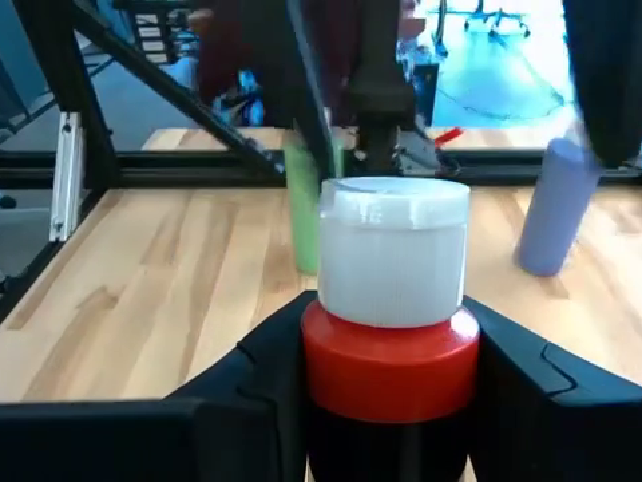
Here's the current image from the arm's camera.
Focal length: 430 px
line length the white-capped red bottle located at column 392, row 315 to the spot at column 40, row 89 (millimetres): 3789
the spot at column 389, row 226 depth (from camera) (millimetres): 69
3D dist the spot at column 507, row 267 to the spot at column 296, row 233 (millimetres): 224
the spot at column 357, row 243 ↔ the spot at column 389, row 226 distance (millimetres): 6
